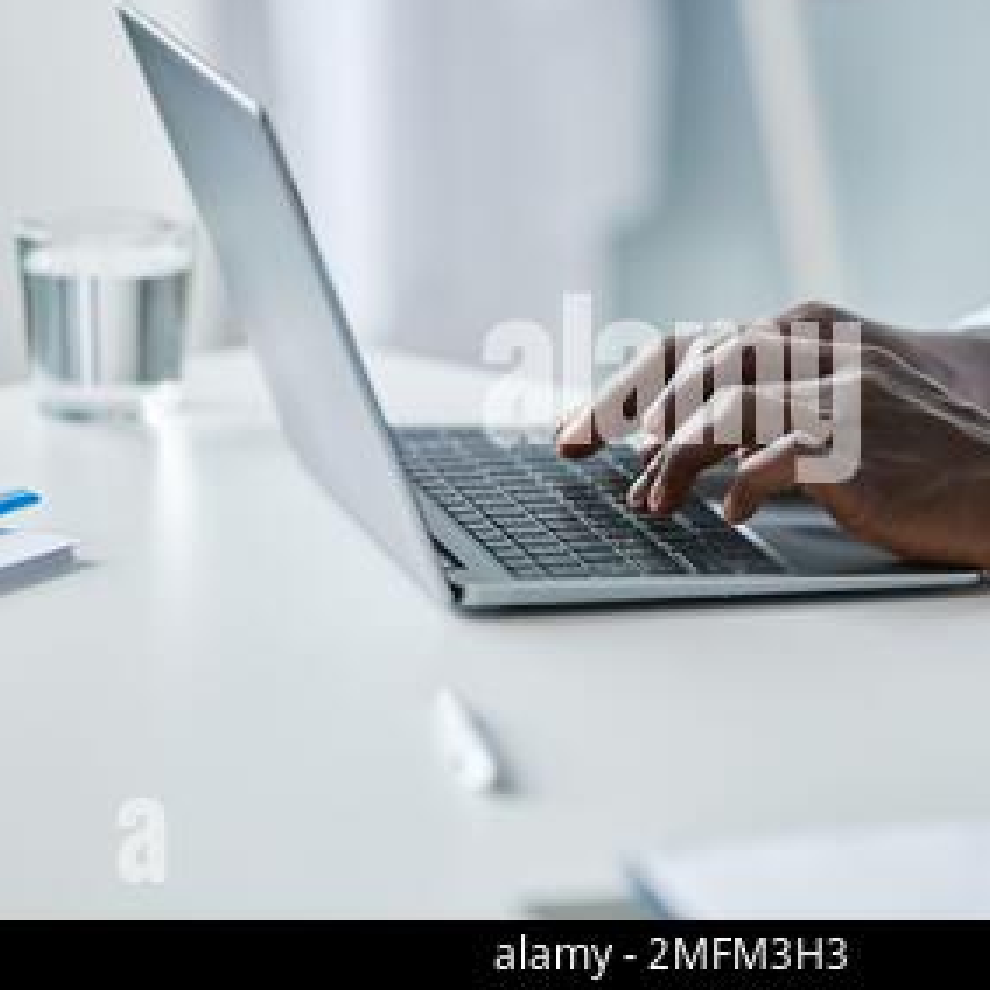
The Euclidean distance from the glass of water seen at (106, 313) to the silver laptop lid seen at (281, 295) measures 0.25 m.
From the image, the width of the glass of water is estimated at 0.09 m.
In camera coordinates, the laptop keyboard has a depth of 1.35 m.
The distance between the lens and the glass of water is 1.54 m.
